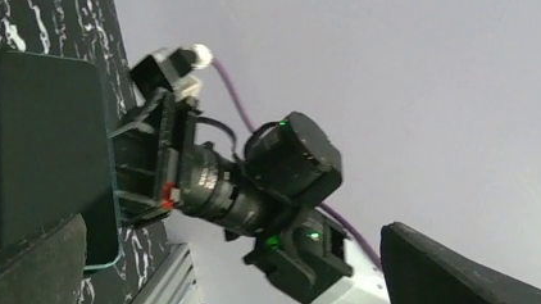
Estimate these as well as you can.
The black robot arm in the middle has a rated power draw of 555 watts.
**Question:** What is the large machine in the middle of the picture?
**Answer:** It is a robot arm.

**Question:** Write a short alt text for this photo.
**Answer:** A black robot arm with small green lights reaches toward a dark marbled surface in front of a pale wall.

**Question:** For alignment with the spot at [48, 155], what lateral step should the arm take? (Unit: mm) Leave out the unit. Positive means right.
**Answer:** -119

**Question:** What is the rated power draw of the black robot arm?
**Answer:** 555 watts

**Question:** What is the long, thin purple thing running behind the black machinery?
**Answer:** A cable

